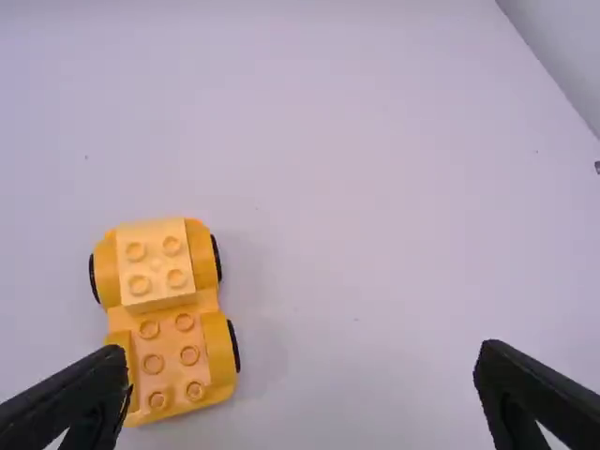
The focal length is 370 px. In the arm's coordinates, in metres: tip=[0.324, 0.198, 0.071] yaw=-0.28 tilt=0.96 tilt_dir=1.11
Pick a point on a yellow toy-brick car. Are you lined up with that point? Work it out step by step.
Yellow toy-brick car: pixel (155, 269)
Where the gripper would land if lowered vertically: (254, 392)
Error right in the picture ≈ -0.052 m
Error up in the picture ≈ 0.048 m
Picture right, in the arm's axes = (cos(yaw), sin(yaw)) = (cos(-0.28), sin(-0.28)) = (0.961, -0.276)
Picture up, in the arm's axes = (-sin(yaw), cos(yaw)) = (0.276, 0.961)
Move = error right * picture right + error up * picture up = -0.052 * (0.961, -0.276) + 0.048 * (0.276, 0.961) = (-0.037, 0.060) m
New position = tip + move = (0.324, 0.198) + (-0.037, 0.060) = (0.287, 0.258) m
Length of the move = sqrt((-0.037)^2 + 0.060^2) = 0.070 m
Lined up (within 0.02 m)? 0.070 >= 0.02, so no
